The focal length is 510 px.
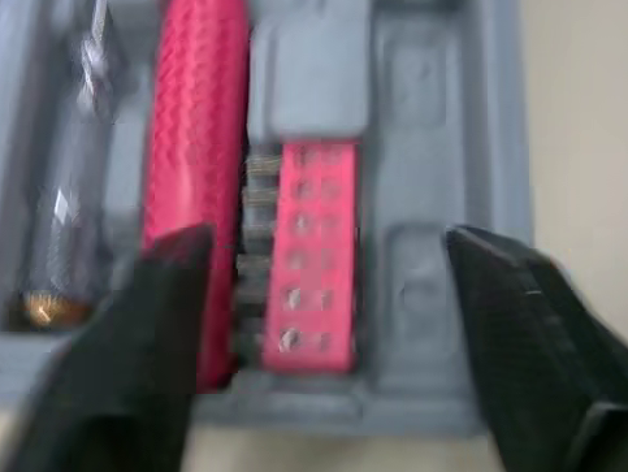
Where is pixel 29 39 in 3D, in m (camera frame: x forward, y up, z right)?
(0.123, 0.049, -0.071)

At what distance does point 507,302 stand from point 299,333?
0.041 m

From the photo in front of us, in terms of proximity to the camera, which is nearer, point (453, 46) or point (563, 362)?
point (563, 362)

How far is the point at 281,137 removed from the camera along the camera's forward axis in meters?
0.113

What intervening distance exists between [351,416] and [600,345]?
48mm

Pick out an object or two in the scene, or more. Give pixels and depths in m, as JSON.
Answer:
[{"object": "pink bit rack", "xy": [315, 252], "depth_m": 0.105}]

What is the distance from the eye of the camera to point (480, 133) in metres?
0.107

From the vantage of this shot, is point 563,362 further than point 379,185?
No

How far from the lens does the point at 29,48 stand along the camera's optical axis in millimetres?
122

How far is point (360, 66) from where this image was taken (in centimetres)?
11.4

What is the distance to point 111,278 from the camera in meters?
0.121

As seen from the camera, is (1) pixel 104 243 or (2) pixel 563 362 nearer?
(2) pixel 563 362

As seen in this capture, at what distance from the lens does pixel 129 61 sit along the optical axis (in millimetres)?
130

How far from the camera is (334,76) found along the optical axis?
0.114 m

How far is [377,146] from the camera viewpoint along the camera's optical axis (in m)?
0.120

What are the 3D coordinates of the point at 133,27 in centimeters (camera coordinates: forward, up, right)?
(12.9, 5.5, -4.7)

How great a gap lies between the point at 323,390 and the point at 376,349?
0.66 inches
